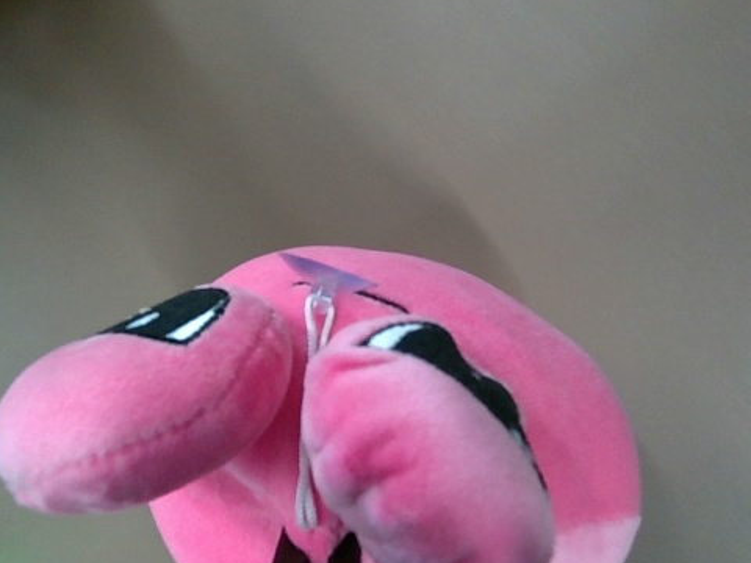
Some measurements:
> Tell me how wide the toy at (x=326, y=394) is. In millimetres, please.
79 mm or so.
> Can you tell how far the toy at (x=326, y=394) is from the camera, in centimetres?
About 10.8 cm.
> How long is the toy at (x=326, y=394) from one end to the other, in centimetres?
It comes to about 14.7 cm.
